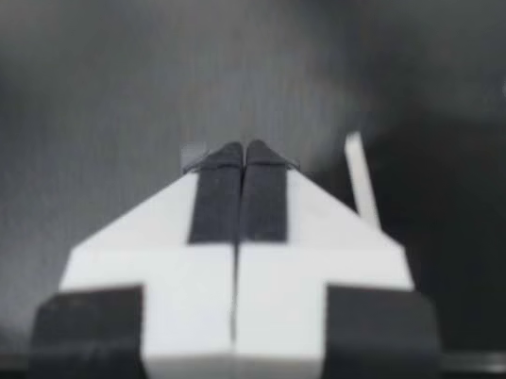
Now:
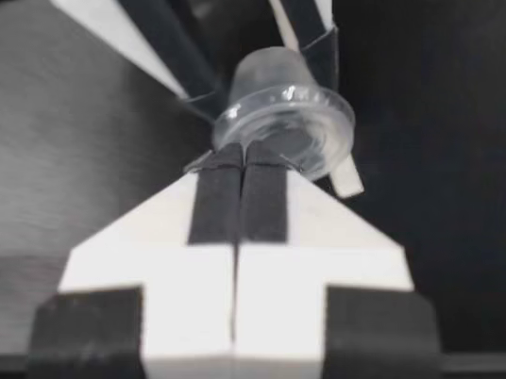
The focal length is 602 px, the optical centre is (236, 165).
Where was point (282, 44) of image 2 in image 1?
hidden
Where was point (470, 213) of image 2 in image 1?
out of view
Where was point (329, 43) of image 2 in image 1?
hidden
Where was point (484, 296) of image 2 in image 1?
out of view
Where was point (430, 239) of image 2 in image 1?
out of view
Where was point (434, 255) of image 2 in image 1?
out of view
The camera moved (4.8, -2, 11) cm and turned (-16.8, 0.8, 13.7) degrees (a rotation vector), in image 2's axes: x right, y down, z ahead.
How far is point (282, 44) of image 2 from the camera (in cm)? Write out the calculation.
Match in image 1: hidden, so can't triangulate
Depth: about 23.2 cm
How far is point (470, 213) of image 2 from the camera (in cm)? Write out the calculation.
Match in image 1: out of view, so can't triangulate
Depth: about 19.5 cm
